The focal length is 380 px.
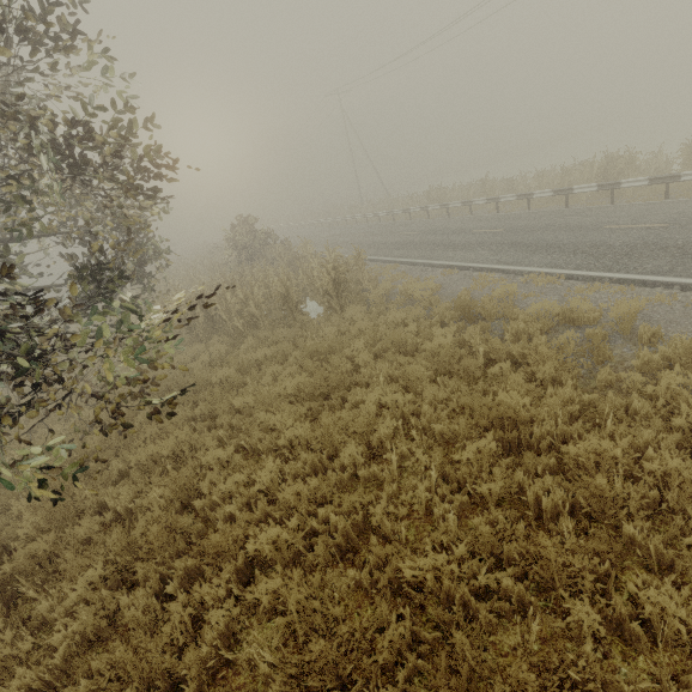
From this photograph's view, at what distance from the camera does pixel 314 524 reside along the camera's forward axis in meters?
4.67

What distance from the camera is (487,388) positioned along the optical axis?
6.49 m

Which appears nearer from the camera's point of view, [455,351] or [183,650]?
[183,650]

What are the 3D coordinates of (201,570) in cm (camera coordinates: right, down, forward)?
(-183, 285, 481)

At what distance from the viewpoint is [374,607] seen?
386 centimetres

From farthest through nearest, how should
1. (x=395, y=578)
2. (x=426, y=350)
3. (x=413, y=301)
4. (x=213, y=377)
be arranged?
(x=413, y=301), (x=213, y=377), (x=426, y=350), (x=395, y=578)

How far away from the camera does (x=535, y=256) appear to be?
38.2 ft

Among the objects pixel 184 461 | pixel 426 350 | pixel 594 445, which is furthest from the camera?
pixel 426 350

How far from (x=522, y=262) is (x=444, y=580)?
33.9ft

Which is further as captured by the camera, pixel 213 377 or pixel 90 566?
pixel 213 377

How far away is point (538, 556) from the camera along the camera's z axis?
3.49 meters

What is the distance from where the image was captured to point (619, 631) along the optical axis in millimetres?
3071

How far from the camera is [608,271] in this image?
9.19m

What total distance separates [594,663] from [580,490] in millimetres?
1579

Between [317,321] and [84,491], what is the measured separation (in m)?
8.22

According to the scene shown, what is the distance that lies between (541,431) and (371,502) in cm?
248

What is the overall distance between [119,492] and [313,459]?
3472 mm

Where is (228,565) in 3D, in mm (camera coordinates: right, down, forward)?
(-1354, 2525, 4346)

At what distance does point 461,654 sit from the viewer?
3.08 m

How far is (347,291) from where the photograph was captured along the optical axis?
1326 centimetres

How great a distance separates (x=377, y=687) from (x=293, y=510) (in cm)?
219

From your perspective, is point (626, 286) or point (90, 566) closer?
point (90, 566)
